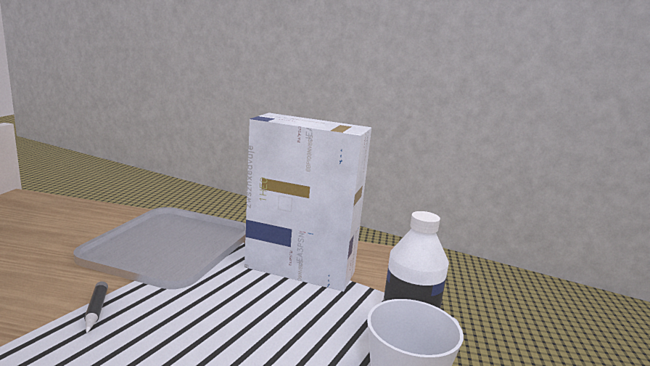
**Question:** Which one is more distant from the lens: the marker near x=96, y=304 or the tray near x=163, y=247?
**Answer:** the tray

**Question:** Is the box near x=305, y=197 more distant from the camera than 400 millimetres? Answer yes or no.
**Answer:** yes

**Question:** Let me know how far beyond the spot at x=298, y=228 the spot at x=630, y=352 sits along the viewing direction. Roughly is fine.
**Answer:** 1455 millimetres

